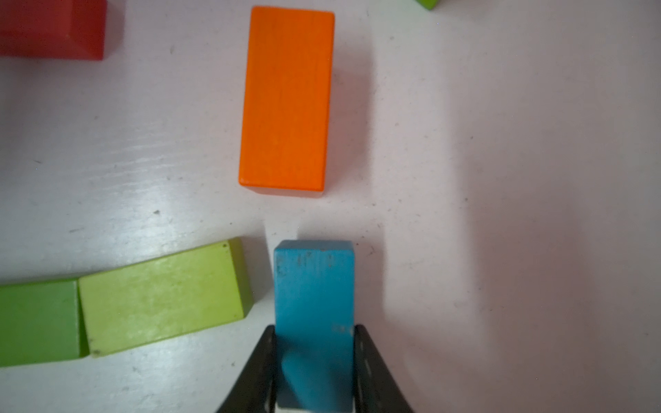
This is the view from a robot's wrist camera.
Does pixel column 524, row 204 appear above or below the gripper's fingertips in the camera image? above
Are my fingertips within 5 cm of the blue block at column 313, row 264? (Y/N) Y
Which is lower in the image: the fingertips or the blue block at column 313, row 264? the fingertips
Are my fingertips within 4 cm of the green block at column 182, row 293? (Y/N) N
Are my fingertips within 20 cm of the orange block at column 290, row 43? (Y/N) Y
